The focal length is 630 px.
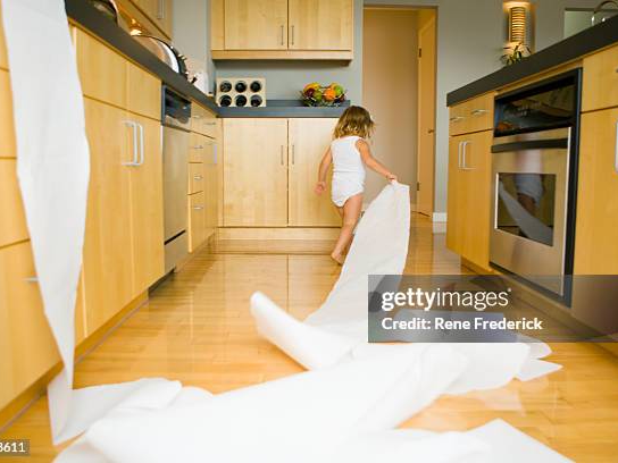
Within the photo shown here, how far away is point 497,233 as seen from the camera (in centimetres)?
294

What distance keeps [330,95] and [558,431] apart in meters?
4.10

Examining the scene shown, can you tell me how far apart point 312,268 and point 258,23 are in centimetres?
246

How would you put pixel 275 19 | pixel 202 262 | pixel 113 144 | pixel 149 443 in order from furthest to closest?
pixel 275 19 → pixel 202 262 → pixel 113 144 → pixel 149 443

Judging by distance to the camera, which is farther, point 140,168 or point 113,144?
point 140,168

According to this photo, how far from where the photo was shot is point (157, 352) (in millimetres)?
2033

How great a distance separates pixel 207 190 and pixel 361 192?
40.9 inches

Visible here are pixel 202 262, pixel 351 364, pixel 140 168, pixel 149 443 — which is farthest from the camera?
pixel 202 262

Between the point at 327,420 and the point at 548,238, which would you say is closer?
the point at 327,420

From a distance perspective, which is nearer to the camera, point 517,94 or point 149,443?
point 149,443

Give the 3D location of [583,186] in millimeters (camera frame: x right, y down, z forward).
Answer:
(905, -148, 2087)

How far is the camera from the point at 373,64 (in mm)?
7864

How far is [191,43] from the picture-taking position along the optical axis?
5.07 metres

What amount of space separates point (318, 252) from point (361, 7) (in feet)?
7.85

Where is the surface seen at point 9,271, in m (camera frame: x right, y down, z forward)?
(-0.62, 0.08, 1.31)

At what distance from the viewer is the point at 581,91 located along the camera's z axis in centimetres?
211

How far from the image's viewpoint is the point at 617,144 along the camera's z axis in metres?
1.82

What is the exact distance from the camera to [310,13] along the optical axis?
5.20 meters

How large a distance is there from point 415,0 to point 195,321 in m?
4.99

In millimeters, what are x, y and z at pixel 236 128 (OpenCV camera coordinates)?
(-569, -811, 4977)

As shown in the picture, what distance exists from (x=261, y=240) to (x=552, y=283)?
3018 mm

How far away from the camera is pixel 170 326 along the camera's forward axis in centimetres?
238

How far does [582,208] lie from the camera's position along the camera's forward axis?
6.89 ft
